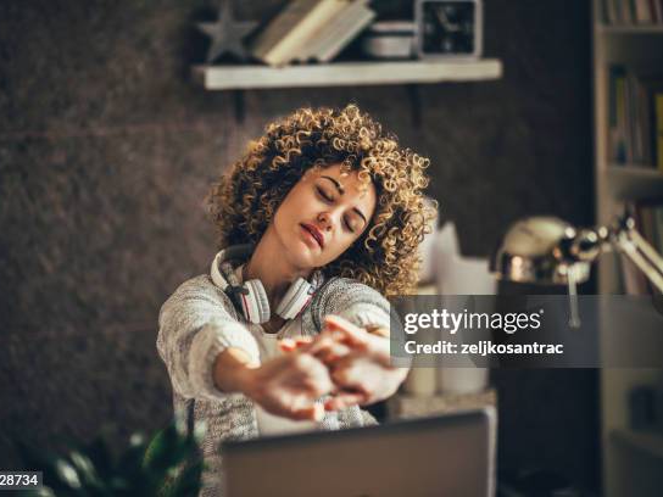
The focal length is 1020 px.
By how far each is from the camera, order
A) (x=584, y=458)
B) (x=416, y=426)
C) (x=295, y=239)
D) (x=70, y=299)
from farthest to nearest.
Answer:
(x=584, y=458)
(x=70, y=299)
(x=295, y=239)
(x=416, y=426)

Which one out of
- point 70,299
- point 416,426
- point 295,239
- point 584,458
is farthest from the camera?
point 584,458

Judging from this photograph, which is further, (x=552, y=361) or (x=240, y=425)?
(x=552, y=361)

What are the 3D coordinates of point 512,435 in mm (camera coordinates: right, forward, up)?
(596, 3364, -616)

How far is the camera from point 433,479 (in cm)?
118

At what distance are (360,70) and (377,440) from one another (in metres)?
1.81

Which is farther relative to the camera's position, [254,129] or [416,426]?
[254,129]

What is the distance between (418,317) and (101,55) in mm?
1217

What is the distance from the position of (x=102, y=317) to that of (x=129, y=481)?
1693 mm

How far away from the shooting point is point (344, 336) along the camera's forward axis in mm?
1304

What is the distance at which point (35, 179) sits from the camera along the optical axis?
2.79 meters

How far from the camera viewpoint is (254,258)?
166 cm

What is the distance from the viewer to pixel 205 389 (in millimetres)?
1317

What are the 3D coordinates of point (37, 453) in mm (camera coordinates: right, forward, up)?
(-372, 1286, -259)

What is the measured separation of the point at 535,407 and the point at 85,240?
1567 millimetres

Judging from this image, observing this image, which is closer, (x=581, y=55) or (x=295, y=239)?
(x=295, y=239)

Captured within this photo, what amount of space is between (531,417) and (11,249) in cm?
175

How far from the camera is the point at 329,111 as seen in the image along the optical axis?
1730mm

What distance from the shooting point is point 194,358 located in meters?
1.35

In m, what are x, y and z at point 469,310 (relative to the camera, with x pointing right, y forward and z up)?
(0.34, 2.52, -0.15)

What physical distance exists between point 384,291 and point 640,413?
1784 mm

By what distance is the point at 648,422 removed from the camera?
3.19 metres

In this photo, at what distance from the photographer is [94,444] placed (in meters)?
1.31
